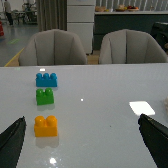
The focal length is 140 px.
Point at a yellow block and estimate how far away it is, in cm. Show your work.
Pixel: (45, 126)
Opposite edges: (34, 126), (57, 125)
Apparent size = √((57 - 34)² + (126 - 125)²) = 23 px
Actual size ≈ 6.3 cm
Distance = focal length · actual size / apparent size = 140 · 6.3 / 23 = 38.3 cm
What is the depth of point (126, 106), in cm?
51.1
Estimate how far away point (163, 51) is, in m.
0.967
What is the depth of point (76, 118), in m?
0.466
